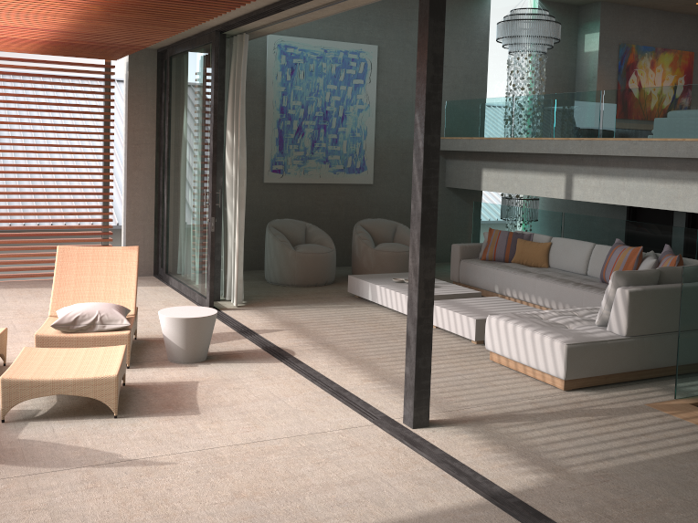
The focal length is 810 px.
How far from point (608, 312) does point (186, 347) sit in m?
3.37

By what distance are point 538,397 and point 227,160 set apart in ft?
14.8

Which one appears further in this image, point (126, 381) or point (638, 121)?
point (638, 121)

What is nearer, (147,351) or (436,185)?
(436,185)

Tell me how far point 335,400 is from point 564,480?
1840 millimetres

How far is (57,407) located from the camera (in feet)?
17.9

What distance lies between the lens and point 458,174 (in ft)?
40.3

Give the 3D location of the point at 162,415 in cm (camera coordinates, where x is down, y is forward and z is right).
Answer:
(99, 534, -121)

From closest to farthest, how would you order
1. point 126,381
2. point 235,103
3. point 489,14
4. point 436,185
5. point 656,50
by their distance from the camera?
point 436,185
point 126,381
point 235,103
point 489,14
point 656,50

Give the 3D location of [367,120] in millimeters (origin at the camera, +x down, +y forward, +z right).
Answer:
(-2091, 11805, 277)

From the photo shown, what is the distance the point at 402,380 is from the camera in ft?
20.4

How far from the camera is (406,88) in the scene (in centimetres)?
1205

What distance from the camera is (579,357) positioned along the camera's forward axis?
600 centimetres

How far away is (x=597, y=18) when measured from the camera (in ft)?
42.5

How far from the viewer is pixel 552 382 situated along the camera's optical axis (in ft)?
20.2

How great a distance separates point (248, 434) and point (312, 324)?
3059 millimetres

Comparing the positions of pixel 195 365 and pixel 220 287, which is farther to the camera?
pixel 220 287

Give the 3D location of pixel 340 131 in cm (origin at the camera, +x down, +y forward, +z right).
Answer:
(-189, 1164, -13)

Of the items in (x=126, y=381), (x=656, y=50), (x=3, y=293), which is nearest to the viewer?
(x=126, y=381)

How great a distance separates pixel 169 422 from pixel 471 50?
899 cm

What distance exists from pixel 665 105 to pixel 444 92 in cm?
439

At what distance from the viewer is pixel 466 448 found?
4.85 meters

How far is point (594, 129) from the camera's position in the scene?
31.2ft
